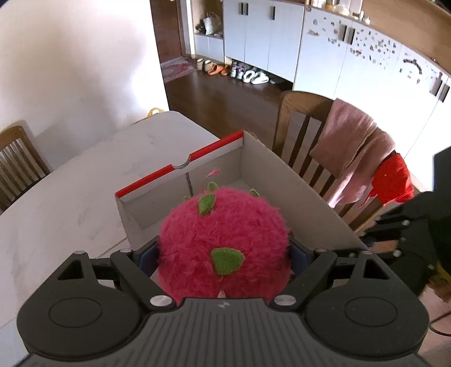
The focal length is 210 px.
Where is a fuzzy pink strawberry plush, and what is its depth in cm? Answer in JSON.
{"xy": [222, 242], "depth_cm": 11.0}
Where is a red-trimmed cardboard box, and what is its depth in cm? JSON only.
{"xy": [296, 192], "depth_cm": 26.7}
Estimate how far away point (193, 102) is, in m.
1.881
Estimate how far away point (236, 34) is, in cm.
182.5
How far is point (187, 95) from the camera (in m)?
1.980
